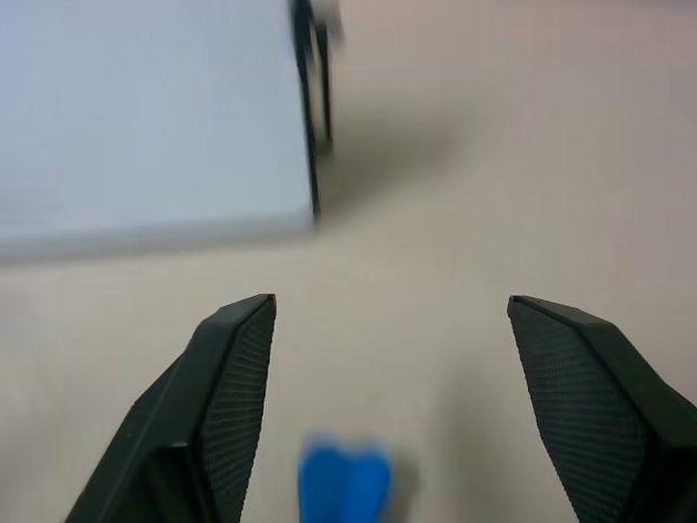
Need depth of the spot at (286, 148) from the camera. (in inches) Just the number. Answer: 8.8
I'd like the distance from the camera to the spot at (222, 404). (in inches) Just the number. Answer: 2.5
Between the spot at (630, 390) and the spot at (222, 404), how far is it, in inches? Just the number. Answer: 2.3
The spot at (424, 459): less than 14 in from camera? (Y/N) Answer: Y
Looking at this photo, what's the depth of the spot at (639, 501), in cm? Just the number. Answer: 6.1
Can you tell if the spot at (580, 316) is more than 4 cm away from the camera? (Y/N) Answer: Y
